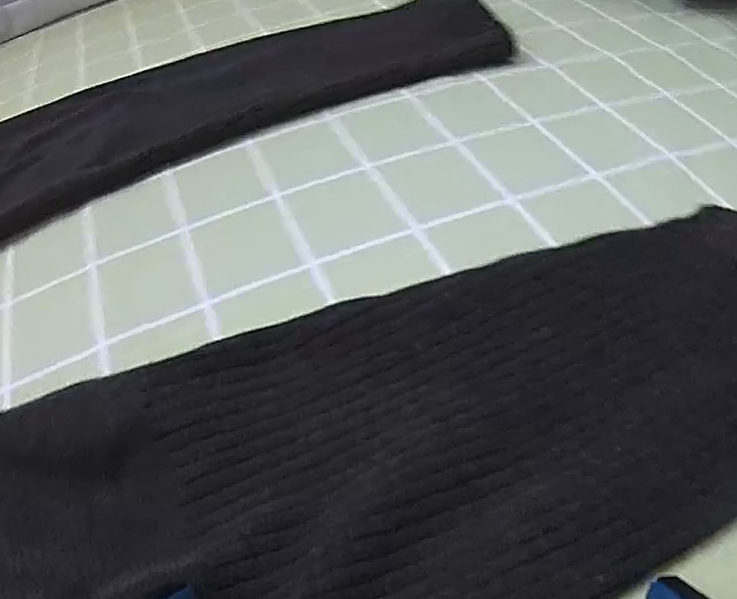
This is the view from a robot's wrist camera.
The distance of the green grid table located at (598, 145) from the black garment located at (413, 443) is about 0.165 m.
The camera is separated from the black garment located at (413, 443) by 0.168 m.
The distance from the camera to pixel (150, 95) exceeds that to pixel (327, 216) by 0.089 m.
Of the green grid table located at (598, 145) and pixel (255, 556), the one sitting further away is the green grid table located at (598, 145).
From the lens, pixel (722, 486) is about 0.151 m away.
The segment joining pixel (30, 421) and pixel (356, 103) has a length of 0.203 m.
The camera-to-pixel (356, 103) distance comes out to 0.312 m.
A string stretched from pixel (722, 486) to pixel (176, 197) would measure 0.227 m.
